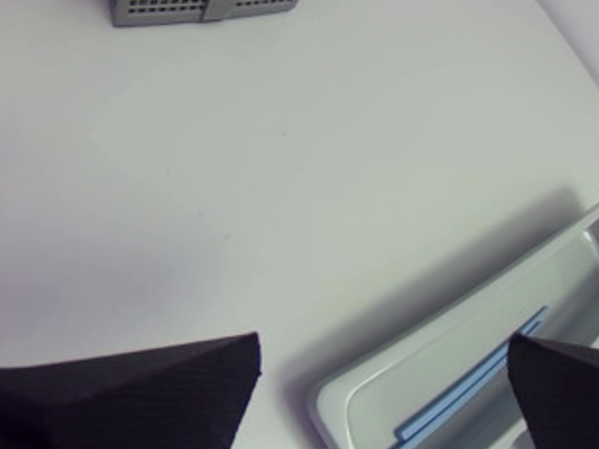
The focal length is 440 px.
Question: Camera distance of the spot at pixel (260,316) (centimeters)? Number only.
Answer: 23.5

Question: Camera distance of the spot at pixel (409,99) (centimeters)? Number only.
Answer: 34.1

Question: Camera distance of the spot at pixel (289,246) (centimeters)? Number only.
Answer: 25.6

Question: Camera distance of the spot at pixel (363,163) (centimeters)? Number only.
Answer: 29.9

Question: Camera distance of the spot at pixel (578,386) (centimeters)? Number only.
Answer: 6.3

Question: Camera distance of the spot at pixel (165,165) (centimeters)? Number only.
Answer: 24.5

